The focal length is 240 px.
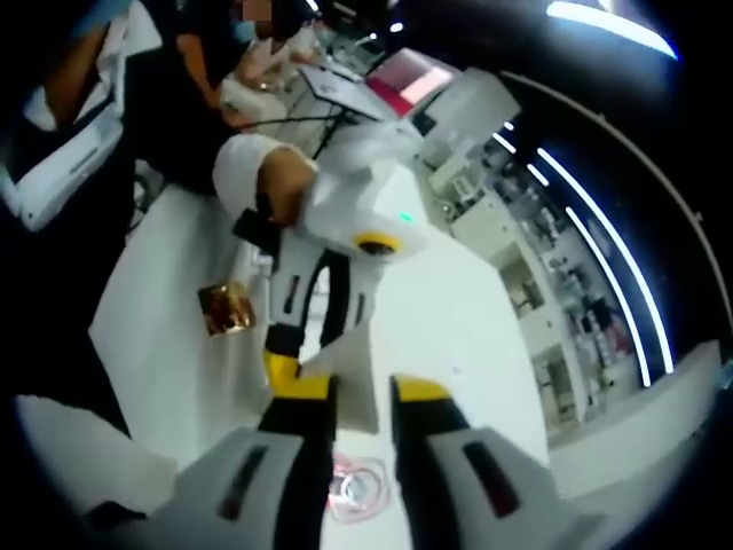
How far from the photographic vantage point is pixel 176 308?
21.5 centimetres

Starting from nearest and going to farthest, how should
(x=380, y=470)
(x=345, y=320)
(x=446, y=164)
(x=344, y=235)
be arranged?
(x=344, y=235)
(x=345, y=320)
(x=380, y=470)
(x=446, y=164)

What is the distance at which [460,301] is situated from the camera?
2.004 feet

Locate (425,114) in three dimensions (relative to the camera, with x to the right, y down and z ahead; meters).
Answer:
(1.215, -3.131, 3.923)

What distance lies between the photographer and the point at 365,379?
0.343 feet

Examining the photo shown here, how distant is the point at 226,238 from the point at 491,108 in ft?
16.572

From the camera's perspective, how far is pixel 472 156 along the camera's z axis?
10.778 ft

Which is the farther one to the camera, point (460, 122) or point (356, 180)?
point (460, 122)

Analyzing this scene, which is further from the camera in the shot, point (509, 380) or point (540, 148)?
point (540, 148)

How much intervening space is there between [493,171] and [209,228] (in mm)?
5459

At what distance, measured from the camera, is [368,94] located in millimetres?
638

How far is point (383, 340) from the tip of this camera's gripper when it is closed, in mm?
257

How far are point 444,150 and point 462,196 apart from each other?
1627mm

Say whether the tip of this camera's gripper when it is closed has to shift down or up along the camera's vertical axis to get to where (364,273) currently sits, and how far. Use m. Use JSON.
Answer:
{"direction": "up", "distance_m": 0.054}

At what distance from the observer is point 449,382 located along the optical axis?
0.413 metres

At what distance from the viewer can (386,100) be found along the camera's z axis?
23.49 inches

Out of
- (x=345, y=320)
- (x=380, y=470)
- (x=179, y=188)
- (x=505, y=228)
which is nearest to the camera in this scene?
(x=345, y=320)

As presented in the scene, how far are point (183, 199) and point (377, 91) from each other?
67.9cm

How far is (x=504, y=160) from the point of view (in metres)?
4.109

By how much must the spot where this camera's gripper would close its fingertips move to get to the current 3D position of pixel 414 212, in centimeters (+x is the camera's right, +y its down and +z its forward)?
(1.7, -8.9, 0.7)

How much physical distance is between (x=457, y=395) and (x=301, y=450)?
1.467 ft

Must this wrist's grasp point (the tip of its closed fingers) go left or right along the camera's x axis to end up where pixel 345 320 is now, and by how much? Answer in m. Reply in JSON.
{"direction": "left", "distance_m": 0.026}

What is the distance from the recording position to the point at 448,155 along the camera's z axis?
409.1 cm

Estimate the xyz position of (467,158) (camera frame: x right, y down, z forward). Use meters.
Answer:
(1.581, -1.721, 3.137)

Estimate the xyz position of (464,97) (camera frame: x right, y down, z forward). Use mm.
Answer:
(1837, -3186, 3273)

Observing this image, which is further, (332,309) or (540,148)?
(540,148)

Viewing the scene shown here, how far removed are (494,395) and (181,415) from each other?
623 mm
